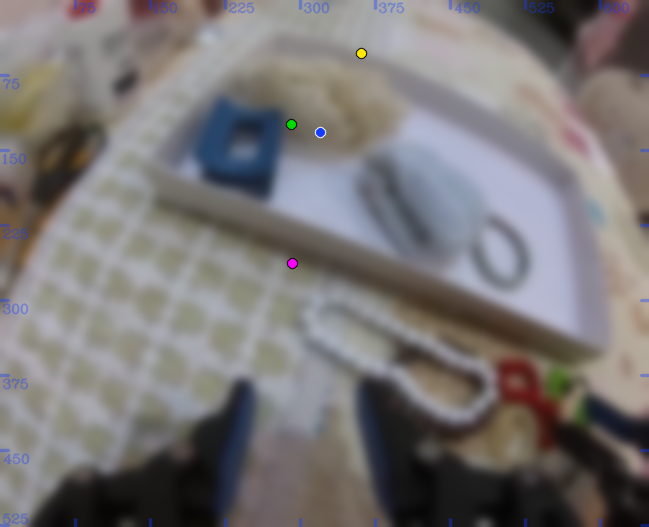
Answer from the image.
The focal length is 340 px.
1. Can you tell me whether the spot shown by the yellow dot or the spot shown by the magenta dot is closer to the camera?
spot shown by the magenta dot
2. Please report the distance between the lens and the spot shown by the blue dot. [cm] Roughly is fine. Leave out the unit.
22
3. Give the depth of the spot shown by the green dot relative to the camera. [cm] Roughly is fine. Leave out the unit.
21
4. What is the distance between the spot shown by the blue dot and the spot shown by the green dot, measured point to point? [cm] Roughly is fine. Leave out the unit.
2
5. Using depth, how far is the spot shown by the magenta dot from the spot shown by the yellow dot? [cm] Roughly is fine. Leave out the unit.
22
